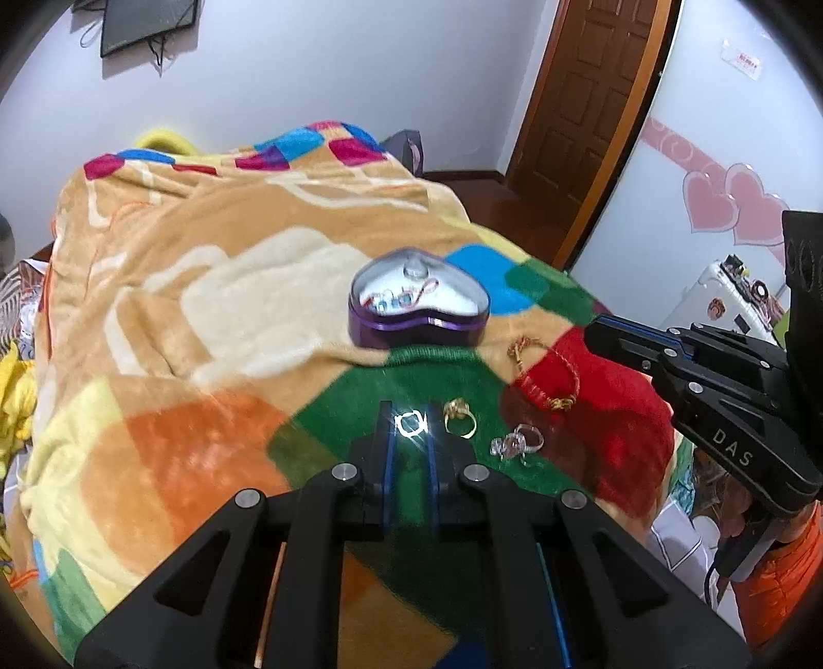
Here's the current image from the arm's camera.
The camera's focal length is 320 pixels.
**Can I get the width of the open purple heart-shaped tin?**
I'd put it at 10.0 cm.

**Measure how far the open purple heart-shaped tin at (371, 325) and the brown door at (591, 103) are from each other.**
Roughly 193.2 cm in a straight line.

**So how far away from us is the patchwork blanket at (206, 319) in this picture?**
It's roughly 21.1 cm from the lens.

